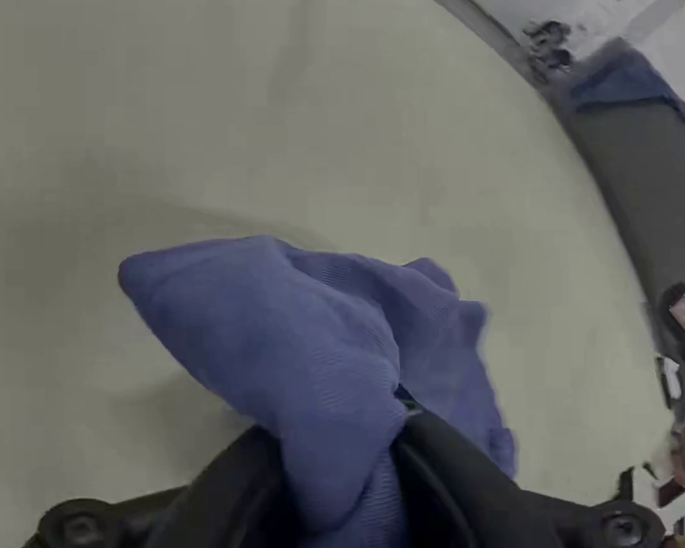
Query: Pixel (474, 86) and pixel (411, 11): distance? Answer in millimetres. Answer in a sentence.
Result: The vector from pixel (474, 86) to pixel (411, 11) has a length of 270 millimetres.
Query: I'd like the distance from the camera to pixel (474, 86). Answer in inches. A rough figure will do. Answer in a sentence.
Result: Pixel (474, 86) is at a depth of 29 inches.
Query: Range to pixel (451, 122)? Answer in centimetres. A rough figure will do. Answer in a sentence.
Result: Along the camera's viewing axis, pixel (451, 122) is 54 centimetres out.
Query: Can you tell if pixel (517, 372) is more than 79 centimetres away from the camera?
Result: No
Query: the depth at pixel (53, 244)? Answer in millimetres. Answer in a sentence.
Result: Measured from the camera, pixel (53, 244) is 168 millimetres away.
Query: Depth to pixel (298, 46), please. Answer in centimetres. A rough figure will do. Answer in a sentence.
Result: The camera sees pixel (298, 46) at a depth of 38 centimetres.
